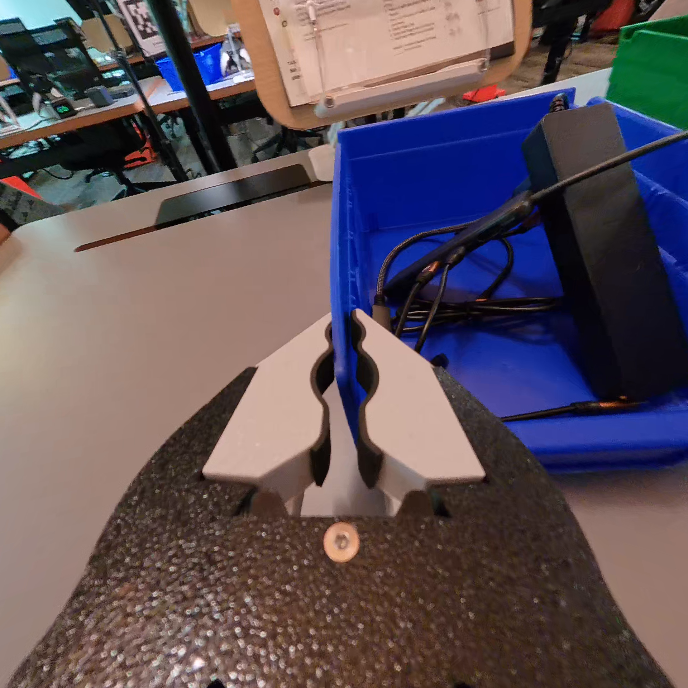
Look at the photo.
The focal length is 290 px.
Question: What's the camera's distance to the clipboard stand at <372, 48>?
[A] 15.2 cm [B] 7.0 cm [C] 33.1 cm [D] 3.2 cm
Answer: C

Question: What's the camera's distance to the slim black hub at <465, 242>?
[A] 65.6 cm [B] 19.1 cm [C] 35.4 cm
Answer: B

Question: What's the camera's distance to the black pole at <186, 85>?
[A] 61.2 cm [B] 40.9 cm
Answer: A

